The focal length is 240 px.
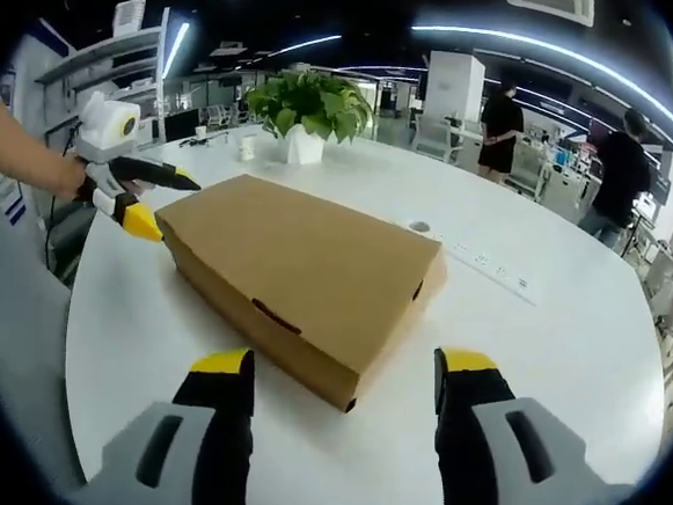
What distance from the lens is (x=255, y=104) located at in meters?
0.584

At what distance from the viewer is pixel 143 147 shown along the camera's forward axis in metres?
1.498

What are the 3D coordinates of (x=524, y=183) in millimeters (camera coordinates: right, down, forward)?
(2148, -775, 2109)

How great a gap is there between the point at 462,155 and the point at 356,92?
2.609m

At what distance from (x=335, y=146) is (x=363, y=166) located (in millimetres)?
296

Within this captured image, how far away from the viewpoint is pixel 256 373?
7.61 inches

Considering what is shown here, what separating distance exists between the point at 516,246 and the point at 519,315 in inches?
8.12

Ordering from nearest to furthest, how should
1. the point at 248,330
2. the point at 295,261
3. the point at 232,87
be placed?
the point at 295,261
the point at 248,330
the point at 232,87

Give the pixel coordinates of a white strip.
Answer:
(491, 266)

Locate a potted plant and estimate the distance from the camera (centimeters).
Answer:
(308, 108), 56.3 centimeters

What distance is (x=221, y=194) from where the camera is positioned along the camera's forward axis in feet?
0.908

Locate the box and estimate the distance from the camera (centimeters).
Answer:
[300, 278], 15.8 centimeters

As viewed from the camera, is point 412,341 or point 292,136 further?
point 292,136

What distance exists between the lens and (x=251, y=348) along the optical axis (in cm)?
21.4

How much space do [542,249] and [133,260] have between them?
78.5cm

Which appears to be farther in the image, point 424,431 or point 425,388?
point 425,388

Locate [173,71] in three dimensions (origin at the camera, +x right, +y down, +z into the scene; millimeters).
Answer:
(-4239, -4587, 3859)

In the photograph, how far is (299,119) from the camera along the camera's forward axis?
576mm

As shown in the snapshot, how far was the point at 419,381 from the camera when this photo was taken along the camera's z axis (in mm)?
192

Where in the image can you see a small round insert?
(419, 228)

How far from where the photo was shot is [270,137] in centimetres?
113.2
